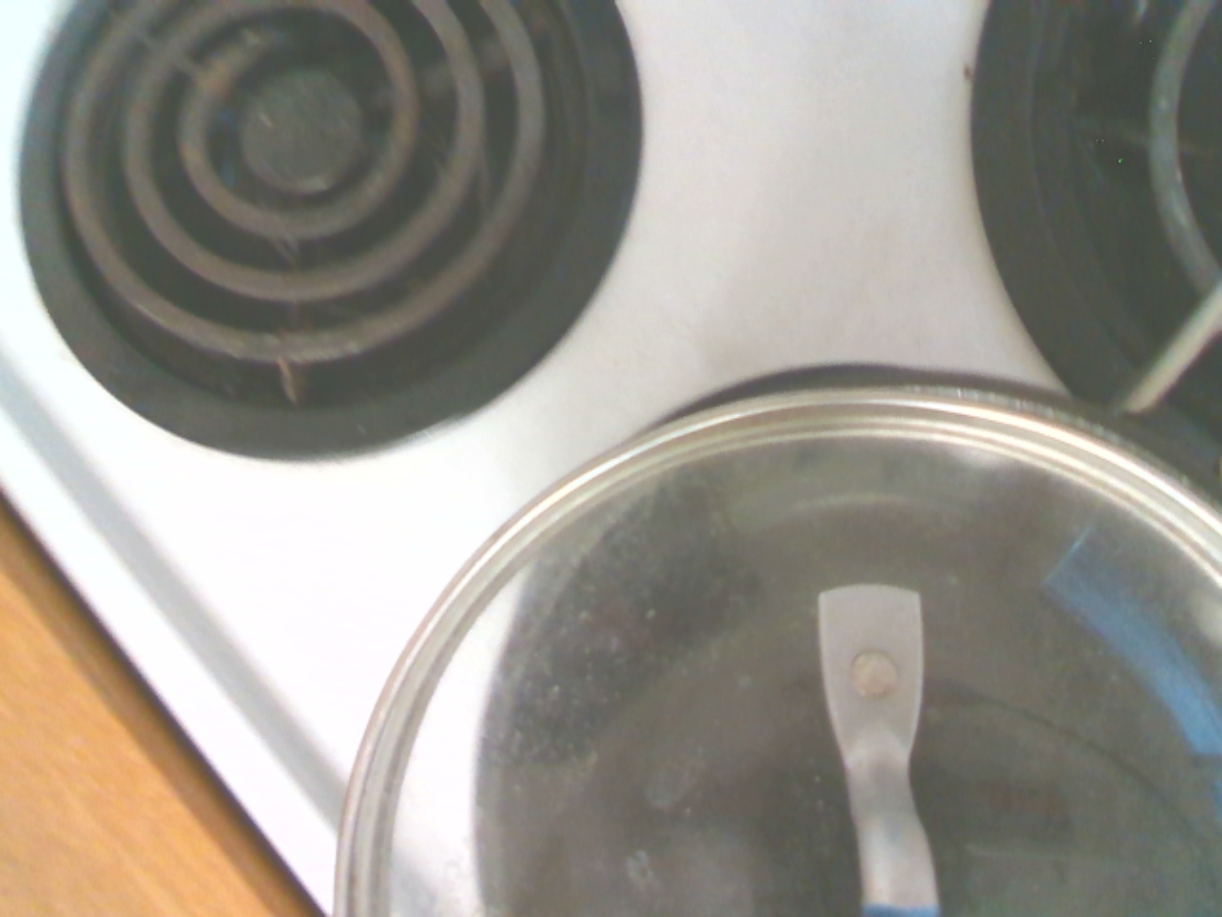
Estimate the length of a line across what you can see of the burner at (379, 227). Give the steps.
Physical size ~ 17.2 cm
Edges: (25, 227), (621, 227)
Size in pixels = 621 - 25 = 596 px
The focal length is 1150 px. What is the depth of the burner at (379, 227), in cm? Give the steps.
Depth = focal length * physical size / size in pixels = 1150 * 17.2 / 596 = 33.2 cm
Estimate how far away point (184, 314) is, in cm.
32.3
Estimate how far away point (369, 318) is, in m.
0.321
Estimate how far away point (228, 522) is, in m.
0.325
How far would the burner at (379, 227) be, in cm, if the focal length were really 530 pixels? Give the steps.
Depth = focal length * physical size / size in pixels = 530 * 17.2 / 596 = 15.3 cm
